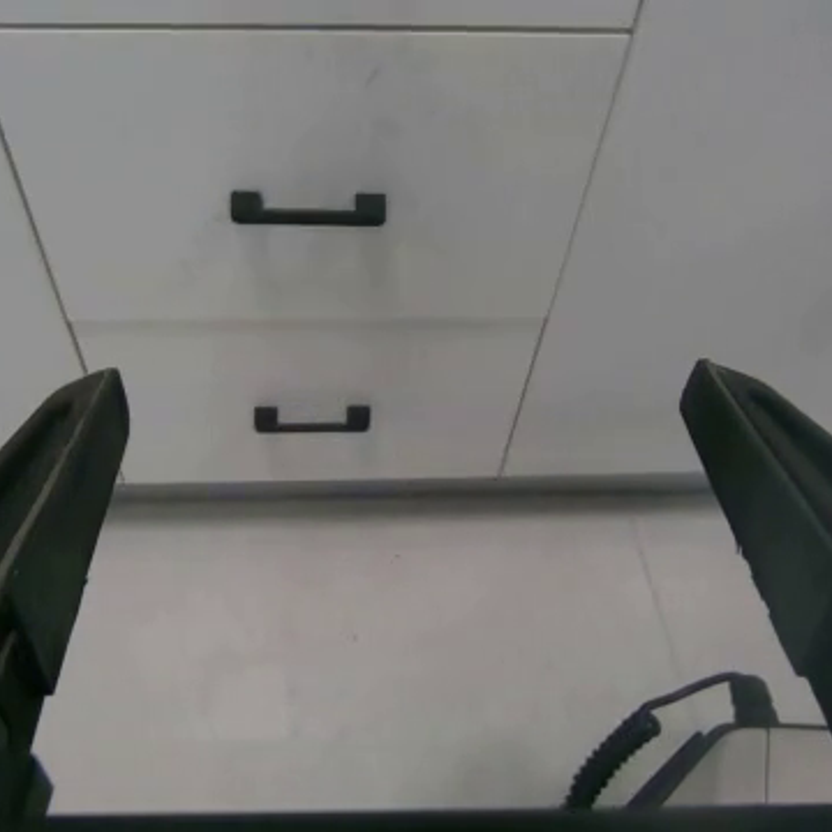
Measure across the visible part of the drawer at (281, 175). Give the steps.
True size ≈ 35.8 cm
Edge pixels: (21, 175), (585, 175)
Apparent size = 585 - 21 = 564 px
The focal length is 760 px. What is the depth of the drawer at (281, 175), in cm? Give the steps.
Depth = focal length · true size / apparent size = 760 · 35.8 / 564 = 48.2 cm
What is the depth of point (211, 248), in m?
0.513
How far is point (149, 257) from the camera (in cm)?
51.8
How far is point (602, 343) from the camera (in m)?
0.605
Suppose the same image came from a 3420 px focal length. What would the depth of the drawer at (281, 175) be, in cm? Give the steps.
Depth = focal length · true size / apparent size = 3420 · 35.8 / 564 = 217.1 cm
